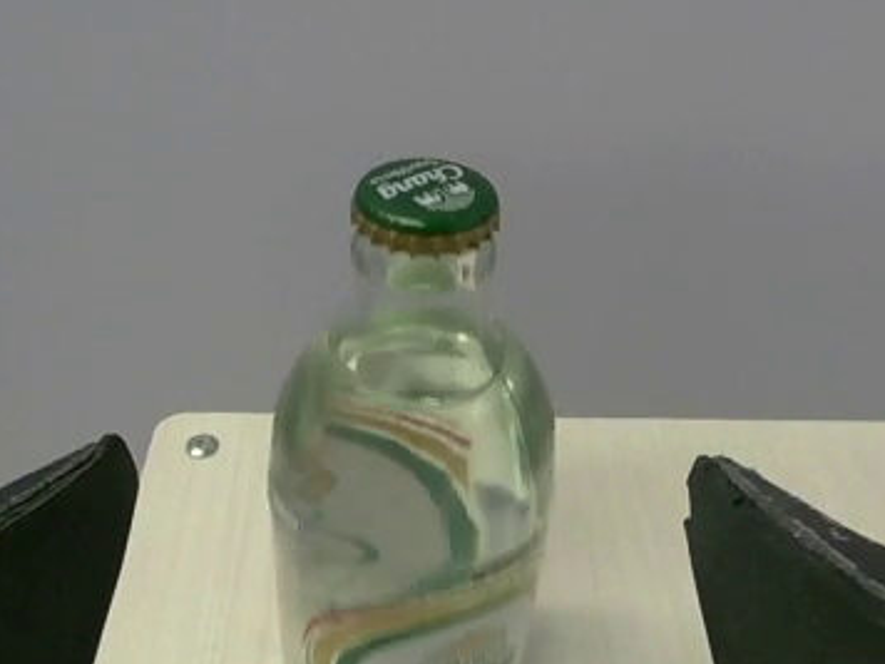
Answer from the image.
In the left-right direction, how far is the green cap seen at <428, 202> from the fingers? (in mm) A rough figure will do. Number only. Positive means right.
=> 2
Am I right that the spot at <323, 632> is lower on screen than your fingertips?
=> yes
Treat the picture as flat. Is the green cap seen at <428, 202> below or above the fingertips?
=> above
